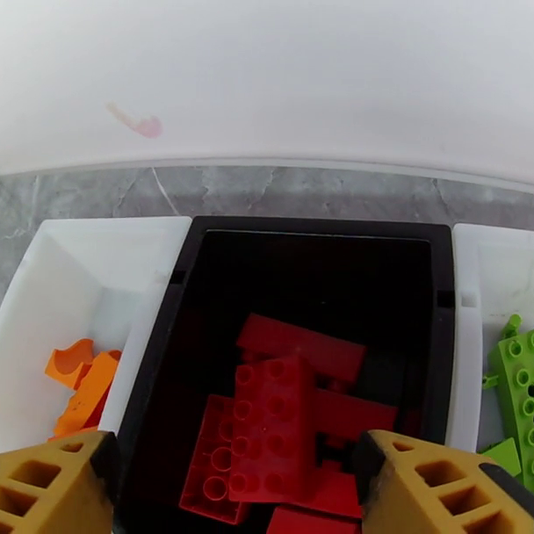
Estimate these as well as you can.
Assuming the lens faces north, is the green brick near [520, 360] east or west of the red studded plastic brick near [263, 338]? east
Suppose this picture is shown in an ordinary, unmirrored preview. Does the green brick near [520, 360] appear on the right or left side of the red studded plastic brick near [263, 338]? right
